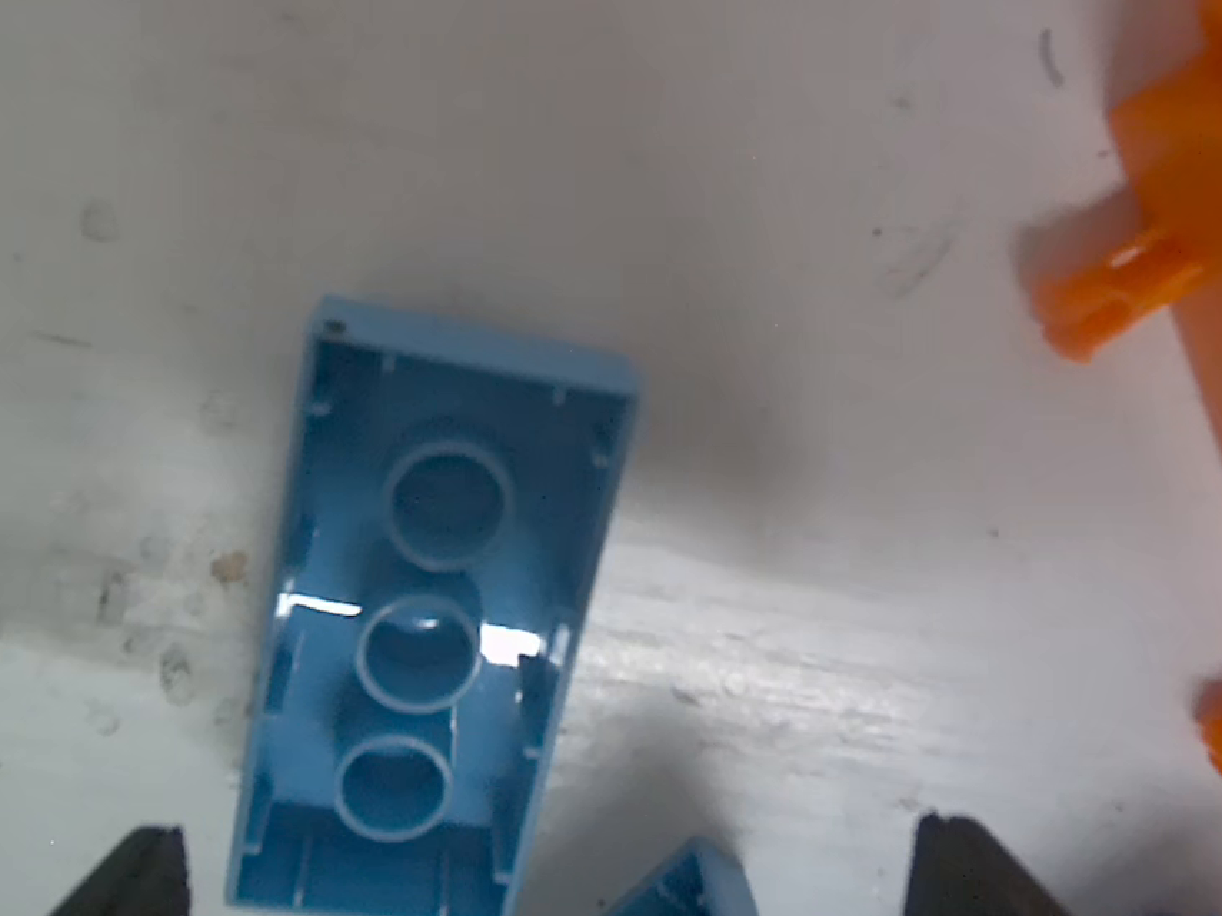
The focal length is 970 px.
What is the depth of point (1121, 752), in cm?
12.6
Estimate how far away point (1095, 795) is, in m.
0.128
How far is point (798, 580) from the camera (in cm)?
11.4
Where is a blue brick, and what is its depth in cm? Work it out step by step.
Position in the image: (465, 429)
Edges: (271, 598), (573, 655)
Span in pixels = √((573 − 271)² + (655 − 598)²) = 307 px
Actual span ≈ 3.3 cm
Depth = focal length × actual span / span in pixels = 970 × 3.3 / 307 = 10.4 cm
